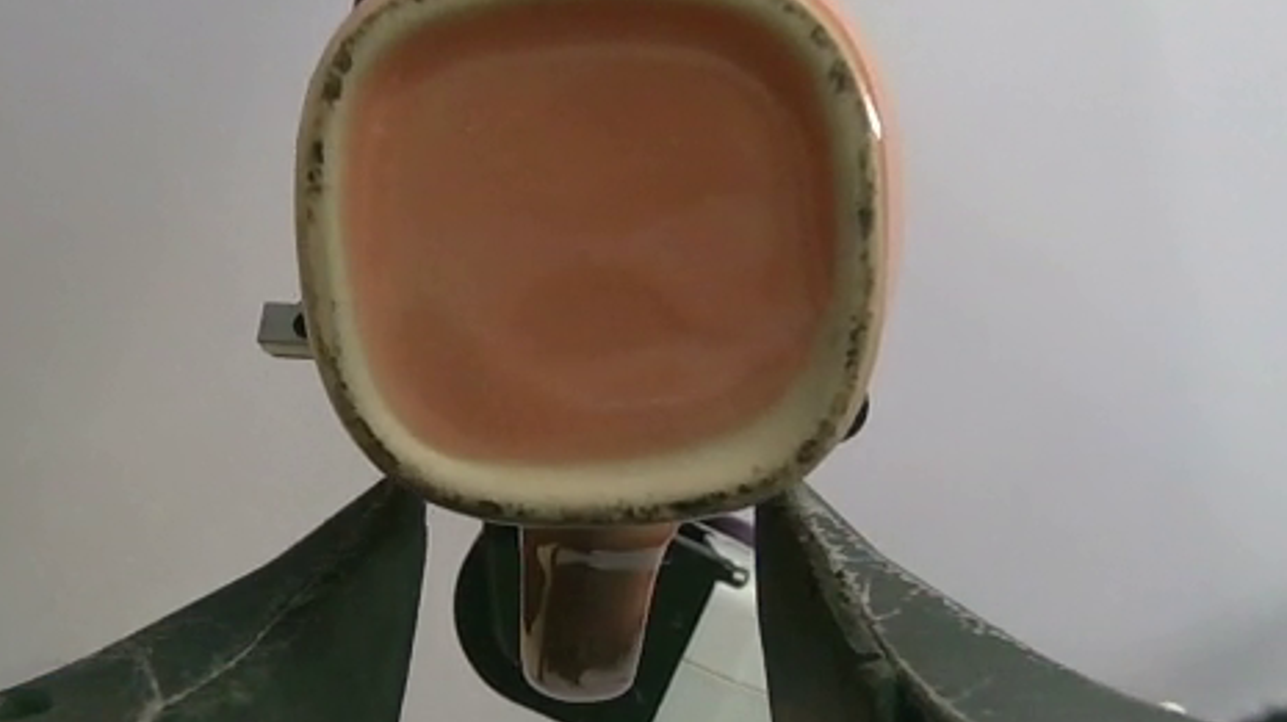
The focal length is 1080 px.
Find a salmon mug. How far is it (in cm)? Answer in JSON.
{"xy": [593, 164], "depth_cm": 8.1}
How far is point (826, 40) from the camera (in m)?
0.08
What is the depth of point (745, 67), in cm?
7.7
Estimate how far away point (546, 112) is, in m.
0.08
